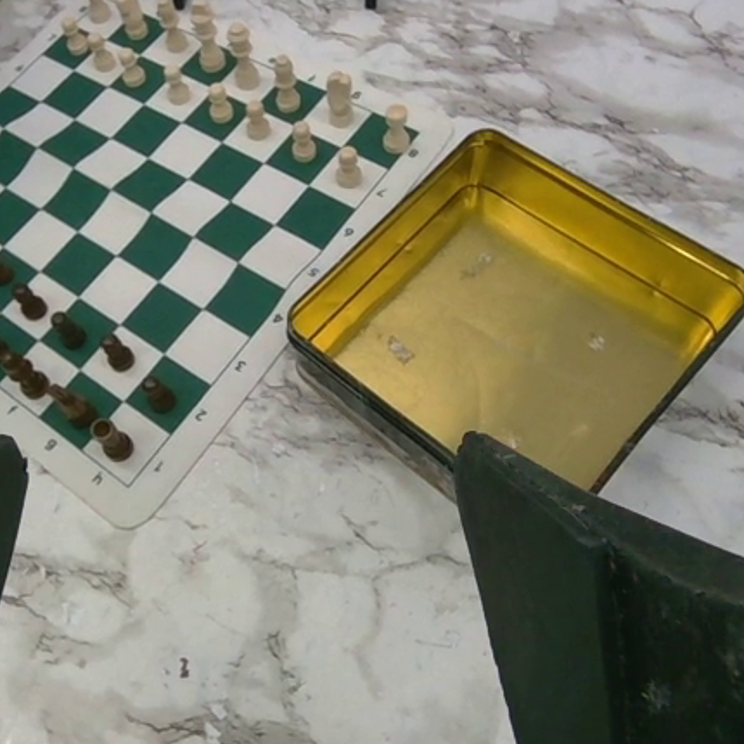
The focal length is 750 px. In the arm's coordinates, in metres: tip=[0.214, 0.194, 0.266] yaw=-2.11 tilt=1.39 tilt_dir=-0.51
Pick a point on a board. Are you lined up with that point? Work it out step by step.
Board: pixel (163, 222)
Spot straight below the gripper: (332, 645)
Offset right in the image ≈ -0.096 m
Offset up in the image ≈ 0.264 m
Image right, in the arm's axes = (cos(yaw), sin(yaw)) = (cos(-2.11), sin(-2.11)) = (-0.513, -0.858)
Image up, in the arm's axes = (-sin(yaw), cos(yaw)) = (0.858, -0.513)
Move = offset right × image right + offset up × image up = -0.096 × (-0.513, -0.858) + 0.264 × (0.858, -0.513) = (0.276, -0.053) m
New position = tip + move = (0.214, 0.194) + (0.276, -0.053) = (0.490, 0.141) m
Distance to move = √(0.276² + (-0.053)²) = 0.281 m
Lined up (within 0.02 m)? 0.281 ≥ 0.02, so no
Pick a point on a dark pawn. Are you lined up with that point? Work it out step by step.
Dark pawn: pixel (158, 393)
Spot straight below the gripper: (332, 645)
Offset right in the image ≈ -0.090 m
Offset up in the image ≈ 0.135 m
Image right, in the arm's axes = (cos(yaw), sin(yaw)) = (cos(-2.11), sin(-2.11)) = (-0.513, -0.858)
Image up, in the arm's axes = (-sin(yaw), cos(yaw)) = (0.858, -0.513)
Move = offset right × image right + offset up × image up = -0.090 × (-0.513, -0.858) + 0.135 × (0.858, -0.513) = (0.162, 0.008) m
New position = tip + move = (0.214, 0.194) + (0.162, 0.008) = (0.376, 0.202) m
Distance to move = √(0.162² + 0.008²) = 0.162 m
Lined up (within 0.02 m)? 0.162 ≥ 0.02, so no
